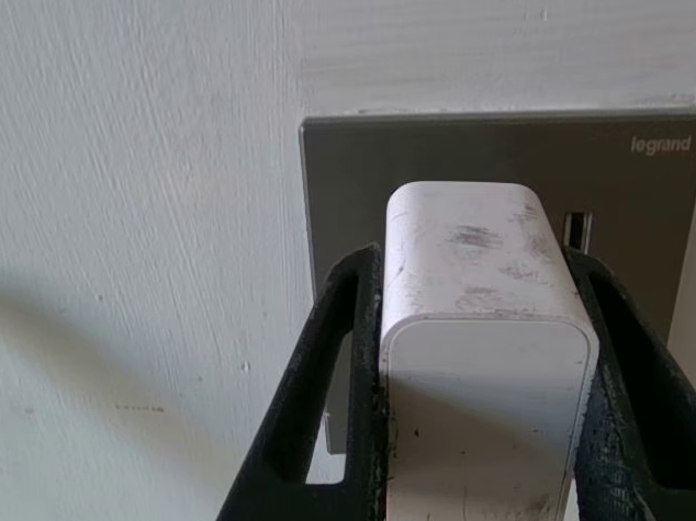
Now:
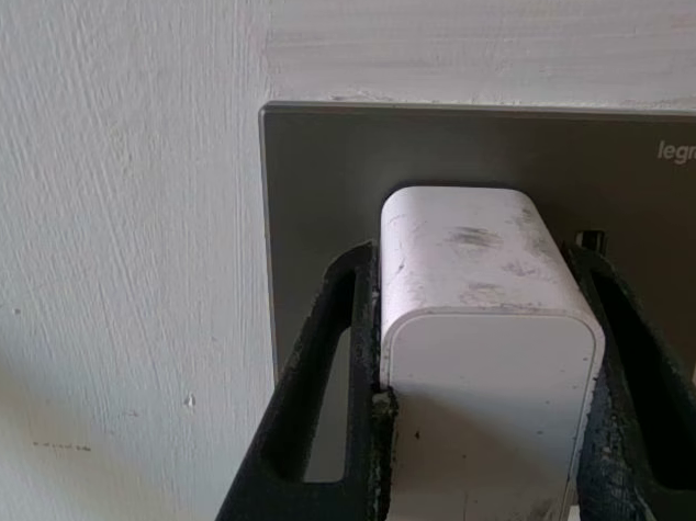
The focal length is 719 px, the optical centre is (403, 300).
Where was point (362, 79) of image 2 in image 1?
[382, 95]
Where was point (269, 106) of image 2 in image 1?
[306, 123]
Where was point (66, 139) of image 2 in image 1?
[138, 155]
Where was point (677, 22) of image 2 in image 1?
[646, 34]
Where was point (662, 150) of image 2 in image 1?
[634, 144]
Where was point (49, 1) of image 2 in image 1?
[121, 43]
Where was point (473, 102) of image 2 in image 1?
[475, 109]
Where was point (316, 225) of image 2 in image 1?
[348, 218]
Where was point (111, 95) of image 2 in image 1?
[174, 118]
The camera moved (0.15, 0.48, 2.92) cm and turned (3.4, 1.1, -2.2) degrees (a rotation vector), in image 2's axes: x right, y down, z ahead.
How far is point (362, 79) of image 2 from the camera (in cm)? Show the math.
Match in image 1: (382, 95)
Lens distortion: small
Corrected for the turn = (382, 95) rotated by (-3.4, -1.1, 2.2) degrees = (376, 139)
Shift in y = 139 - 79 = 60 px
Pixels from centre = 139 - 300 = -161 px
Depth = (focal length * move down - pixels from centre * move ahead) / shift = (719 * 0.48 - (-161) * 2.92) / 60 = (345.12 - (-470.12)) / 60 = 815.24 / 60 = 13.6 cm
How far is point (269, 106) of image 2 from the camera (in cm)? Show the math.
Match in image 1: (306, 123)
Lens distortion: small
Corrected for the turn = (306, 123) rotated by (-3.4, -1.1, 2.2) degrees = (299, 163)
Shift in y = 163 - 106 = 57 px
Pixels from centre = 163 - 300 = -137 px
Depth = (focal length * move down - pixels from centre * move ahead) / shift = (719 * 0.48 - (-137) * 2.92) / 57 = (345.12 - (-400.04)) / 57 = 745.16 / 57 = 13.1 cm
